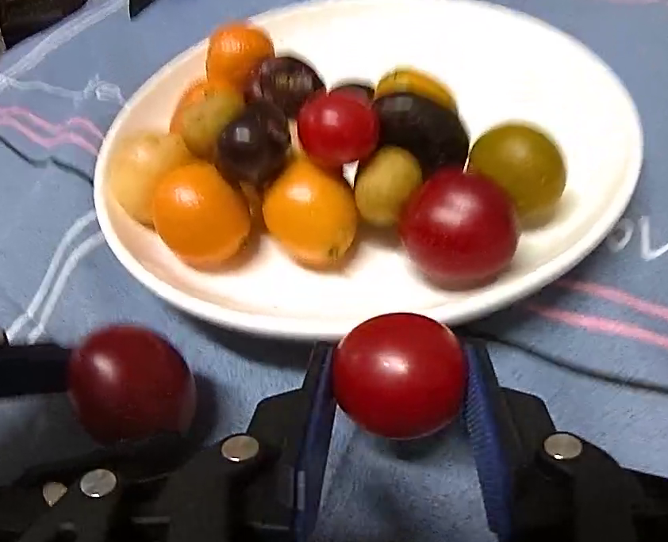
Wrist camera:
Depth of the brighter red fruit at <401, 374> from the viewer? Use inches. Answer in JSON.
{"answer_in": 4.2}

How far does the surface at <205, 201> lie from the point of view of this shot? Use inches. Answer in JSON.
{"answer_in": 6.8}

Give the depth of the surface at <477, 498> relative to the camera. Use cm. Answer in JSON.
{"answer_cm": 12.8}

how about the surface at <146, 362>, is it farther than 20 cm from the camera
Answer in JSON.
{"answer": false}

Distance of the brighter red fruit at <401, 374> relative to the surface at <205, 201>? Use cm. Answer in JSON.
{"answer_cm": 10.3}

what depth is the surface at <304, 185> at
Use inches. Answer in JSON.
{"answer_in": 6.7}

